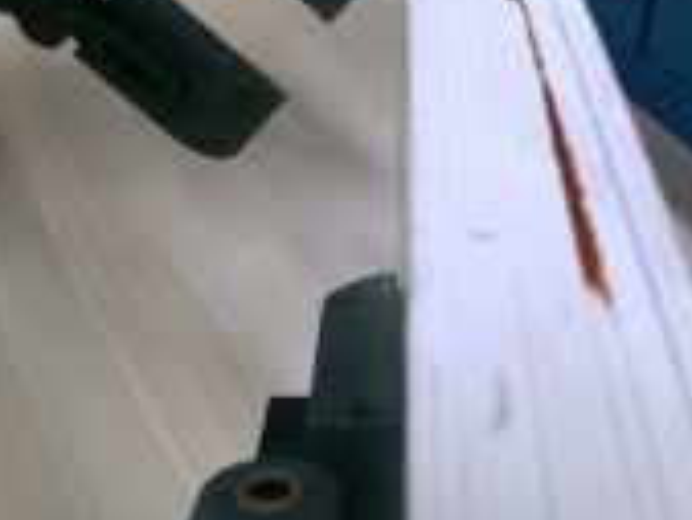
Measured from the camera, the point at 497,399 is seven centimetres away.
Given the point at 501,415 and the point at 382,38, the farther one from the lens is the point at 382,38.
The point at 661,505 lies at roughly six centimetres from the camera.
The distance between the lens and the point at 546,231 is eight centimetres.
